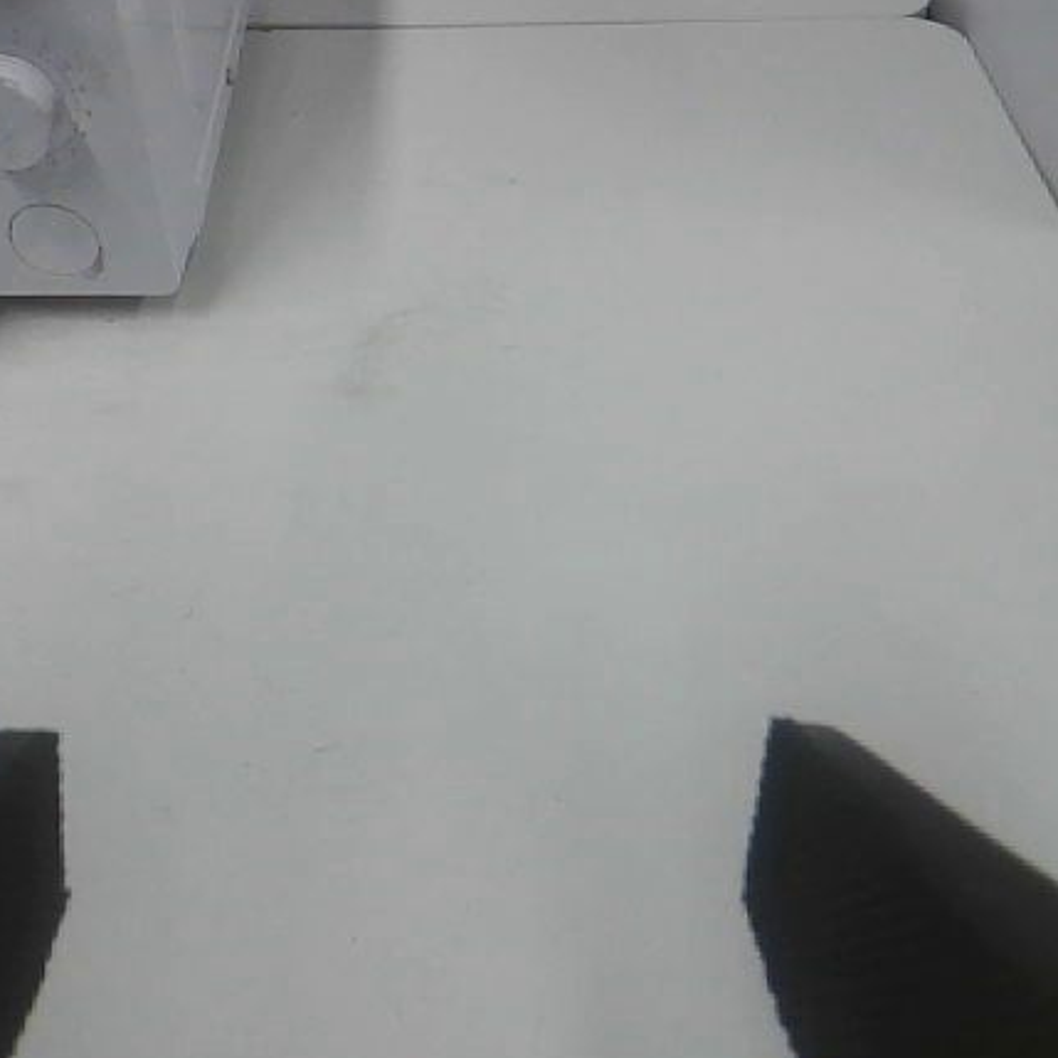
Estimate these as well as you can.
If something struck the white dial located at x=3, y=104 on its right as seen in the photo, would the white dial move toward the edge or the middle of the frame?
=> the edge
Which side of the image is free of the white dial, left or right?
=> right
